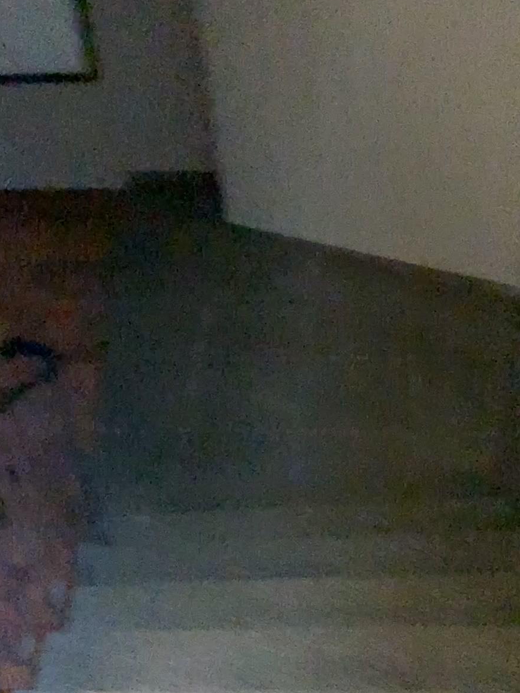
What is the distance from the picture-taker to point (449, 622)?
2.91 meters

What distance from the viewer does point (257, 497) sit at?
414cm

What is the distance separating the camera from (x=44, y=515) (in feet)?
14.6

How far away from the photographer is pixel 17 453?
16.4ft

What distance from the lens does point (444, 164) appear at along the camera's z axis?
5.01 meters

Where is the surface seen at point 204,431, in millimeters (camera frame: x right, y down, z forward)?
(-274, 419, 4691)

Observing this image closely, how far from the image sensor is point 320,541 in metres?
3.62

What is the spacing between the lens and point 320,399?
15.9ft

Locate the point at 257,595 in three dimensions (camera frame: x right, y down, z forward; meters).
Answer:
(-0.01, 0.84, 3.16)

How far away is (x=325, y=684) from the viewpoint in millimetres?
2556

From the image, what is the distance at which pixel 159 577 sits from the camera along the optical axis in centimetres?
336

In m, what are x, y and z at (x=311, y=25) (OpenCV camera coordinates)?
(0.27, -1.69, 5.09)
